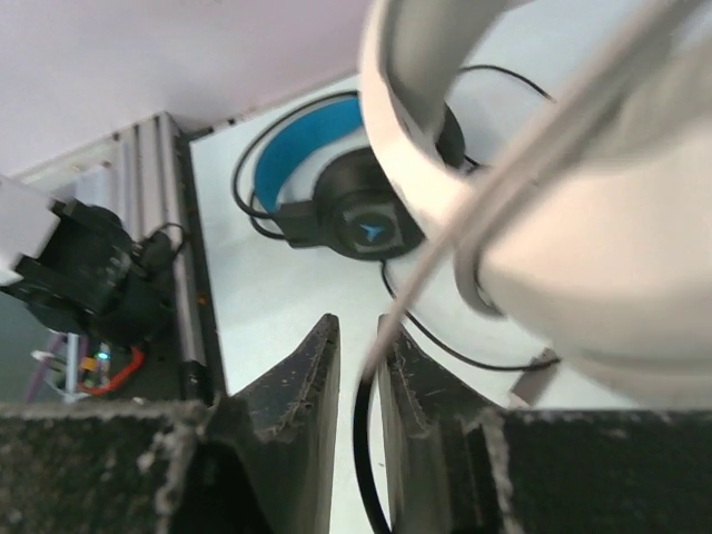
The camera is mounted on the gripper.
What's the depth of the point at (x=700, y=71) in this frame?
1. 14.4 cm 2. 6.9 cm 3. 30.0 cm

2. 6.9 cm

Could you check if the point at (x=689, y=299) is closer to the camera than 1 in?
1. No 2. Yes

1. No

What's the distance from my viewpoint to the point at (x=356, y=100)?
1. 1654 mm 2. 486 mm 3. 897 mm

2. 486 mm

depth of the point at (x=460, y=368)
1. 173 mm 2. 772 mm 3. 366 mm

3. 366 mm

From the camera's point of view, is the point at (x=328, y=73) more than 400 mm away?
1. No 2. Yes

2. Yes

